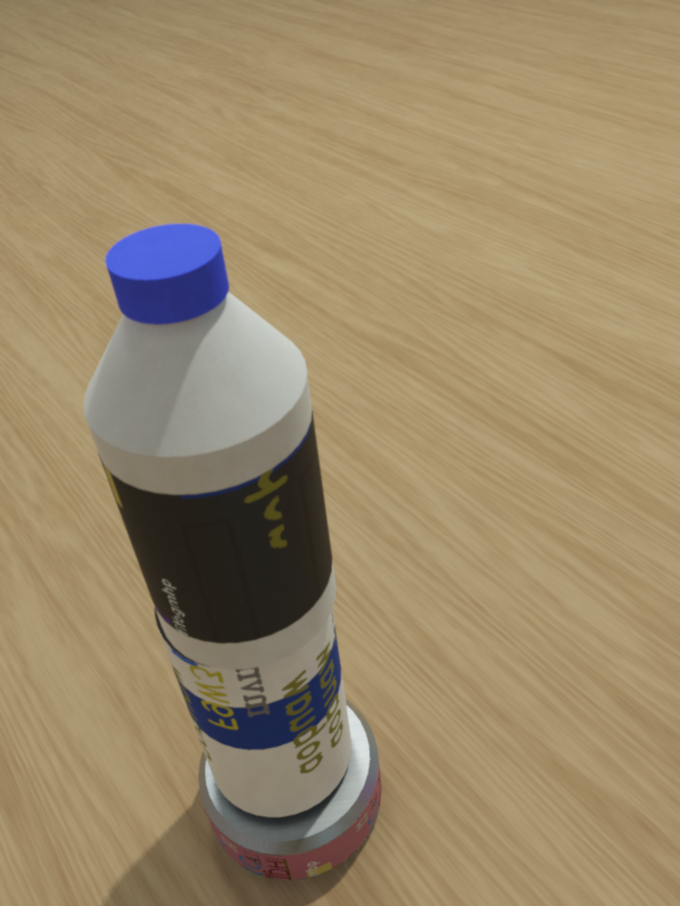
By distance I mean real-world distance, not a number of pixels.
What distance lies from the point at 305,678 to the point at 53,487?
35.4cm

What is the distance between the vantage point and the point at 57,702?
18.30 inches

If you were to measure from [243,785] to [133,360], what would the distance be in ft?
0.68

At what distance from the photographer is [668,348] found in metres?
0.66

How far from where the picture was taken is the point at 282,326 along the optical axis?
735 mm

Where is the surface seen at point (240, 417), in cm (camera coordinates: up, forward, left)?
(1.0, 22.3, 2.7)

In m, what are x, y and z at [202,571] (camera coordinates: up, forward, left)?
(-0.035, 0.251, 0.041)

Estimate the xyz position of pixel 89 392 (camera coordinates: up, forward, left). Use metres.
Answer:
(0.017, 0.239, 0.071)

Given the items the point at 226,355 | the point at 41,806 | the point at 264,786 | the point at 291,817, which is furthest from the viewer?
the point at 41,806

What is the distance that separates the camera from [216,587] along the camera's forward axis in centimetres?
25.6

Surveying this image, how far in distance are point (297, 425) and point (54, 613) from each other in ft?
1.11

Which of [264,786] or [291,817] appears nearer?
[264,786]

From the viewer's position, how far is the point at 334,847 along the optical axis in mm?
369

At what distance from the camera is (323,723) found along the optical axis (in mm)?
337

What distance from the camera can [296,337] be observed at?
720 mm

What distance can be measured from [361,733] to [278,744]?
8.0 cm

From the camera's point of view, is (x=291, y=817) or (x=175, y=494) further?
(x=291, y=817)

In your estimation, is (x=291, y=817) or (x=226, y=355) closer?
(x=226, y=355)

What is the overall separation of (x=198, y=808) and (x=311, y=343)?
404 mm

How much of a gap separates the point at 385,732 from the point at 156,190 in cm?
74.6

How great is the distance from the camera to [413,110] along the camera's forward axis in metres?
1.10

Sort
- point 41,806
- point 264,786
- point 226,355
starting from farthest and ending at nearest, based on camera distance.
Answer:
point 41,806 > point 264,786 > point 226,355

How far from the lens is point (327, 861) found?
14.74 inches
